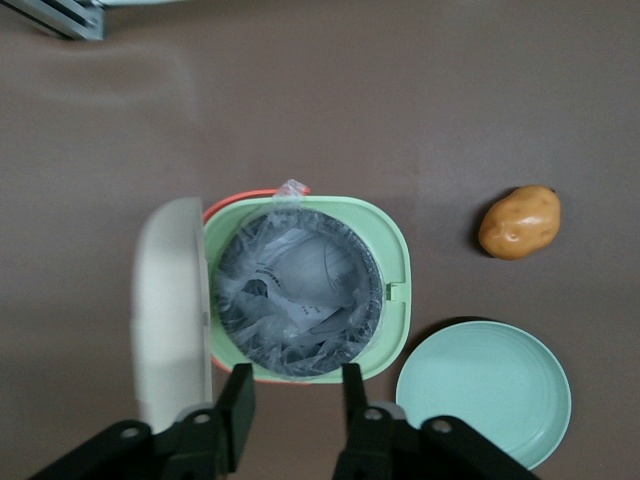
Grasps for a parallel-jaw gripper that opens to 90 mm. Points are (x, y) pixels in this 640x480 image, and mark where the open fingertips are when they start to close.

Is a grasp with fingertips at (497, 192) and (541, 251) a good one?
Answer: Yes

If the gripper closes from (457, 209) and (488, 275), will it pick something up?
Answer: No

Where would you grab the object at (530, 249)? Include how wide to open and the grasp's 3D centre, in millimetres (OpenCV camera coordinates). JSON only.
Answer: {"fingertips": [[496, 190], [537, 256]], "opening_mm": 87, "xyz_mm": [216, -19, 429]}

